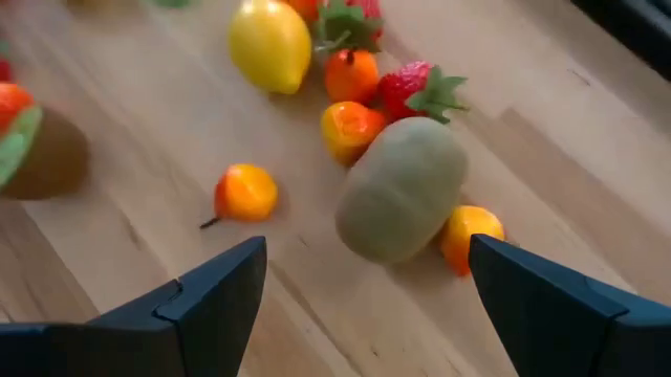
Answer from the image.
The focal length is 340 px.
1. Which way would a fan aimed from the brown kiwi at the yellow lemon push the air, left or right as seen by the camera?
left
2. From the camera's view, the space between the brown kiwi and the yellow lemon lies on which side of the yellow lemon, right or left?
right
